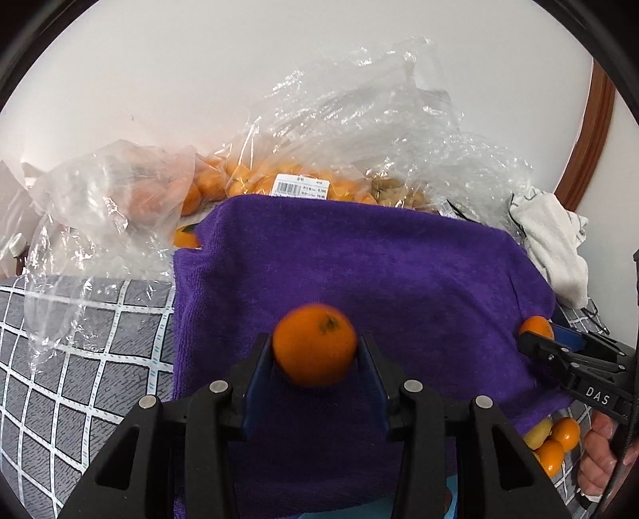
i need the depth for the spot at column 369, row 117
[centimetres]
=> 25.5 centimetres.
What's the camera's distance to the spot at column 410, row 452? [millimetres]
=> Around 48 millimetres.
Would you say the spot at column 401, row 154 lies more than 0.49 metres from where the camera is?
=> No.
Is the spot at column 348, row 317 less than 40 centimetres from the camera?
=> Yes.
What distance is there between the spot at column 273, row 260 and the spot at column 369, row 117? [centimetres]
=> That's roughly 22.2 centimetres.
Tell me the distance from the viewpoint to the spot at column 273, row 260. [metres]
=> Depth: 0.189 metres.
